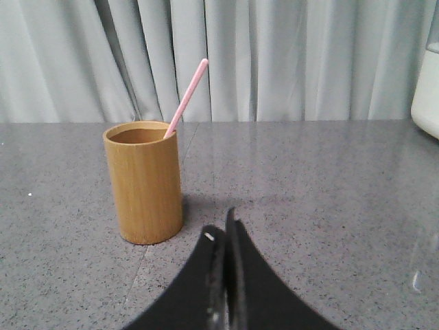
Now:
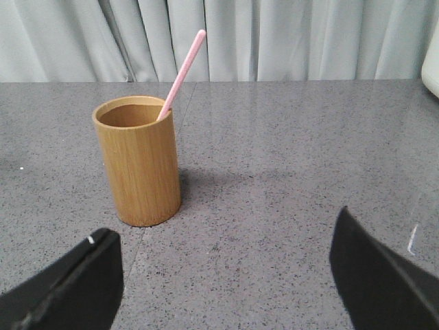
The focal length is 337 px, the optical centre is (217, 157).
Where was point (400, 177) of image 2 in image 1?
[396, 201]
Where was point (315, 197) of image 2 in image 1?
[314, 219]
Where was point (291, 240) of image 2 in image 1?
[290, 257]
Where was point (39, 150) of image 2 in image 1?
[47, 179]
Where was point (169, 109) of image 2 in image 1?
[174, 131]
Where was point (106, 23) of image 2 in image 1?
[117, 68]
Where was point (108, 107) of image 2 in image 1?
[117, 130]
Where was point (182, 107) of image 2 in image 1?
[185, 142]
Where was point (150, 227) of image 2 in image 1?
[152, 245]
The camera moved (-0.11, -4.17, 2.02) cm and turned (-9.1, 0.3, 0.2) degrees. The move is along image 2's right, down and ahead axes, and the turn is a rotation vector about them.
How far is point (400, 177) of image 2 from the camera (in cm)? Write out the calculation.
In image 1: (396, 201)
Lens distortion: small
Corrected for the turn = (396, 201) rotated by (9.1, -0.3, -0.2) degrees = (392, 147)
Parallax in y = 147 - 177 = -30 px
Pixels from centre = 147 - 157 = -10 px
Depth = (focal length · move down - pixels from centre · move ahead) / parallax = (337 · (-4.17) - (-10) · 2.02) / (-30) = (-1405.29 - (-20.2)) / (-30) = -1385.09 / (-30) = 46.2 cm
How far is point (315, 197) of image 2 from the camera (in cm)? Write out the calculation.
In image 1: (314, 219)
Lens distortion: small
Corrected for the turn = (314, 219) rotated by (9.1, -0.3, -0.2) degrees = (311, 164)
Parallax in y = 164 - 197 = -33 px
Pixels from centre = 164 - 157 = 7 px
Depth = (focal length · move down - pixels from centre · move ahead) / parallax = (337 · (-4.17) - 7 · 2.02) / (-33) = (-1405.29 - 14.14) / (-33) = -1419.43 / (-33) = 43.0 cm
